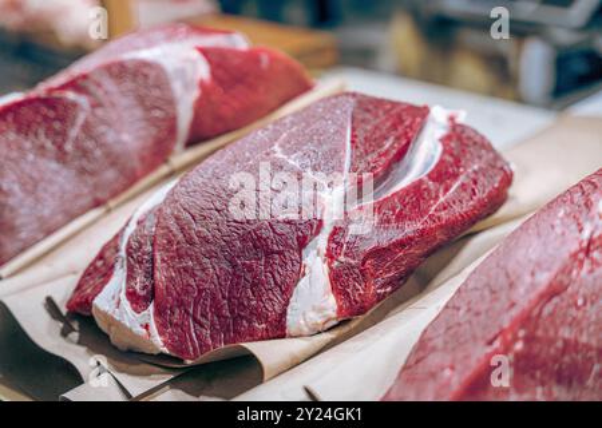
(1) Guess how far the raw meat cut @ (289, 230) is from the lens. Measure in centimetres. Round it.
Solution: About 70cm
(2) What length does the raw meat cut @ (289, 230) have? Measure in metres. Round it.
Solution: About 0.27m
